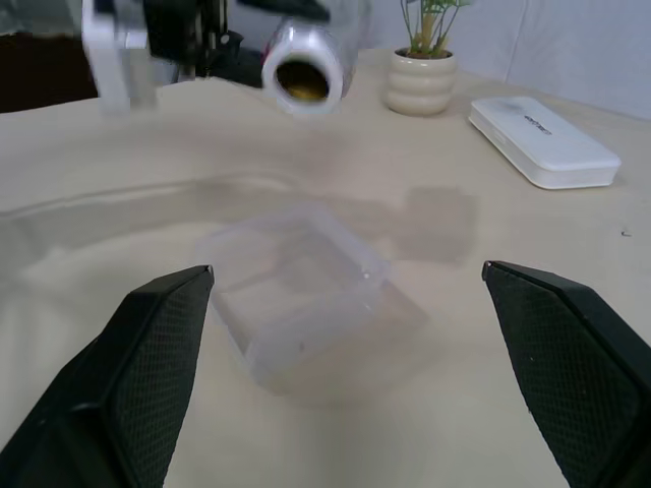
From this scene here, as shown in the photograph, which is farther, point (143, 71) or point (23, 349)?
point (23, 349)

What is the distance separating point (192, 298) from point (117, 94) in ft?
0.38

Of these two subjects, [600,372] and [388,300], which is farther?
[388,300]

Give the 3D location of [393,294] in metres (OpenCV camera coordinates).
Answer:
(0.049, 0.035, 0.272)

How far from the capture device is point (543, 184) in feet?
1.28

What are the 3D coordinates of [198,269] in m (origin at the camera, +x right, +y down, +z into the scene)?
(-0.030, 0.007, 0.098)

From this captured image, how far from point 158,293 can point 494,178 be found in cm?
40.2

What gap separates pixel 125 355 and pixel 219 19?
182 millimetres

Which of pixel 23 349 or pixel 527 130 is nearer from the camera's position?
pixel 23 349

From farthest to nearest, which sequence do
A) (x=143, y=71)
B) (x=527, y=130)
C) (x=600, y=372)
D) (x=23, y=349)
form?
(x=527, y=130)
(x=23, y=349)
(x=143, y=71)
(x=600, y=372)

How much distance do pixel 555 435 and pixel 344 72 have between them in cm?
15.9

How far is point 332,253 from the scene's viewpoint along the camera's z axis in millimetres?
306

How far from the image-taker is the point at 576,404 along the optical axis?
0.07 metres

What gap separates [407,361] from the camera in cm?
22.7

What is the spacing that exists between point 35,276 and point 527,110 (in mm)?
543

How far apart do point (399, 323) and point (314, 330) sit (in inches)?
2.08

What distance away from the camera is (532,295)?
81 millimetres

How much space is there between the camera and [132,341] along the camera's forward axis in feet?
0.21

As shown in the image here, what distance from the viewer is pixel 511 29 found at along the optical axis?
65.6cm

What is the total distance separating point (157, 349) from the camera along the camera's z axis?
0.225 feet

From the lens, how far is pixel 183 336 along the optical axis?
0.08 metres

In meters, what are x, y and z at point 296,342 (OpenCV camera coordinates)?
(-0.014, 0.059, 0.240)

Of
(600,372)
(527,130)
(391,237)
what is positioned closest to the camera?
(600,372)
